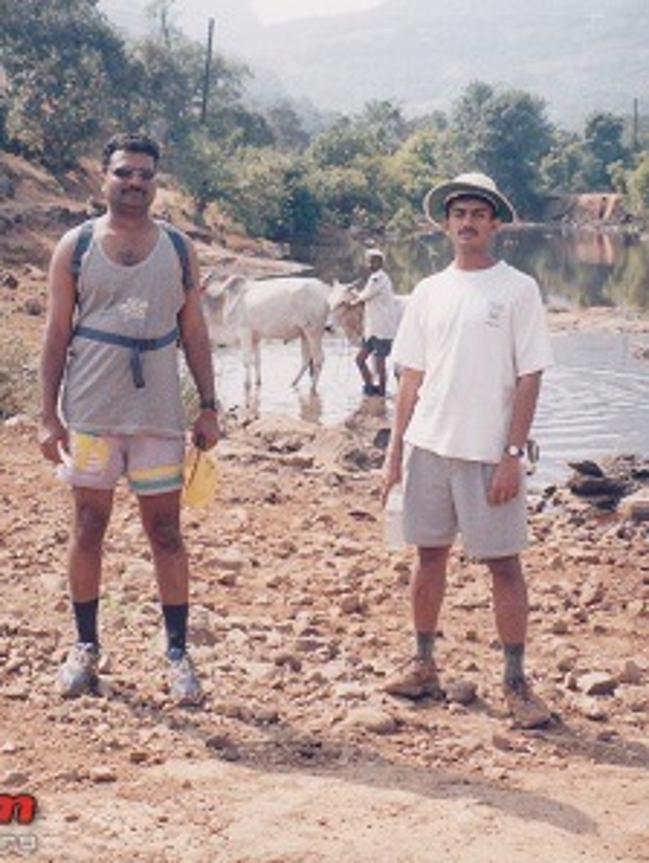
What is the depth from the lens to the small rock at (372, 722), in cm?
444.1
